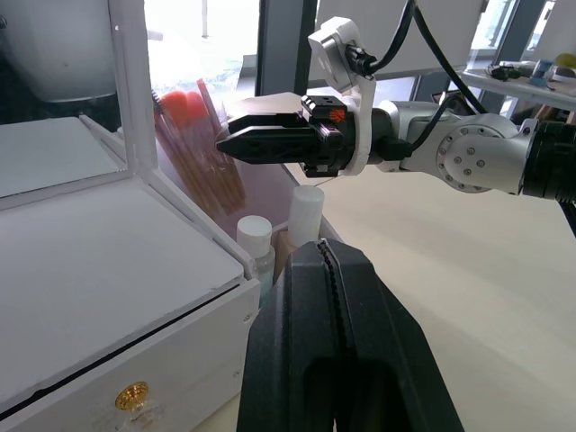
Which one's further back, the spot at (252, 125) or the spot at (60, 332)? The spot at (252, 125)
Which is farther out, the spot at (269, 129) or the spot at (518, 309)? The spot at (518, 309)
Compute the depth of the spot at (180, 161) in camera coordinates. Measure in centimetres. 27.0 cm
How far away does the spot at (103, 125) sit from the point where this was shot (centimetres)? 22.0 cm
